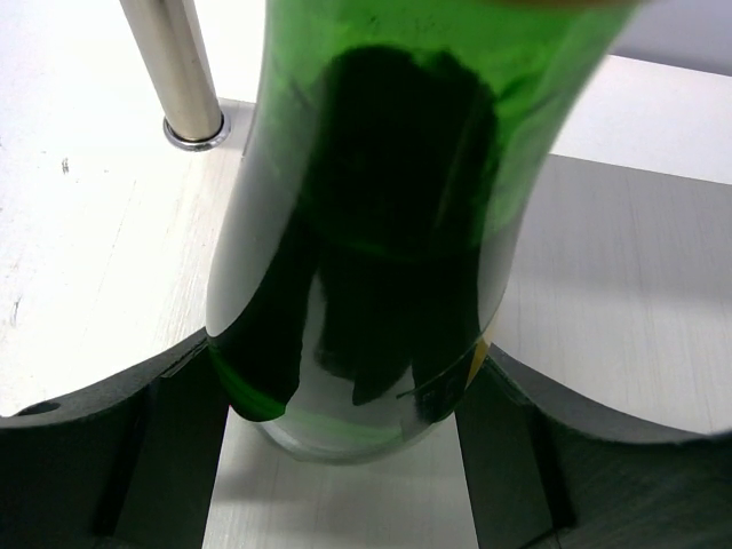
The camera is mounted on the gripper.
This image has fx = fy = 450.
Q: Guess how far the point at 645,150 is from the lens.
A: 12.9 inches
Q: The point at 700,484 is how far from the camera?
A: 1.7 inches
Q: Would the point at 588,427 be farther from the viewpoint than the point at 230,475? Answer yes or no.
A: no
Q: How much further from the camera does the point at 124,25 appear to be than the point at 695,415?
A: 4.5 inches
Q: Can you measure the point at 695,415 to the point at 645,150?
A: 8.5 inches
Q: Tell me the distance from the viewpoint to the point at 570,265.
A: 8.3 inches
